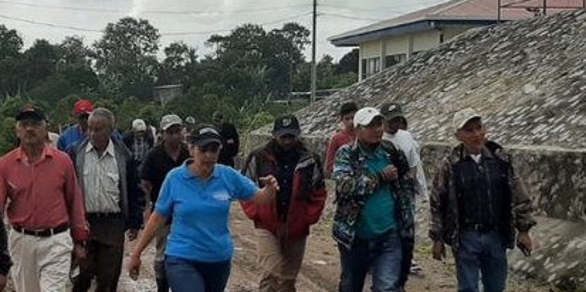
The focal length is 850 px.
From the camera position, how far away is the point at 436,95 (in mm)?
18431

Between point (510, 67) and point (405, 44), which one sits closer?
point (510, 67)

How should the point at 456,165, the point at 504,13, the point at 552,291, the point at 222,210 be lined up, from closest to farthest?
the point at 222,210
the point at 456,165
the point at 552,291
the point at 504,13

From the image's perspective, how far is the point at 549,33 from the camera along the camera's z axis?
57.9ft

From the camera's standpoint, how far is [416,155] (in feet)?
28.5

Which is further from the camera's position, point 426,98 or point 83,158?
point 426,98

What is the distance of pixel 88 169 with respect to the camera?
6.82 m

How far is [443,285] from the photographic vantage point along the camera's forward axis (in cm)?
953

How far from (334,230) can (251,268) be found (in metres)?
4.03

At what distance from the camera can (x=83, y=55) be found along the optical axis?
2415 inches

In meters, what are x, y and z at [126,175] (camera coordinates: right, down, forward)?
(-1.38, 0.24, 6.99)

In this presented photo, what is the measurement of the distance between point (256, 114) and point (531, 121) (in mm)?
24360

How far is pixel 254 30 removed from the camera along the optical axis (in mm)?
58799

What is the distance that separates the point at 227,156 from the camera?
8.96 metres

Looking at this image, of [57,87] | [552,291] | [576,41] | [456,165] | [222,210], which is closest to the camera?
[222,210]

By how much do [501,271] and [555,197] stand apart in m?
4.02

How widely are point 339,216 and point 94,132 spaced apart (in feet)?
6.86

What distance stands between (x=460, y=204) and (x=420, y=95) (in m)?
12.9

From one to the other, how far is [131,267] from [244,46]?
2085 inches

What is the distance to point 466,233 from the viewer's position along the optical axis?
653 centimetres

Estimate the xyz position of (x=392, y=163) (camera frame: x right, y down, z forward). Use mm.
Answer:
(749, 136, 6504)

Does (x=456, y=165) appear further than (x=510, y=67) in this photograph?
No

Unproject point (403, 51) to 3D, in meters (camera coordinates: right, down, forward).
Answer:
(4.14, -3.54, 32.44)
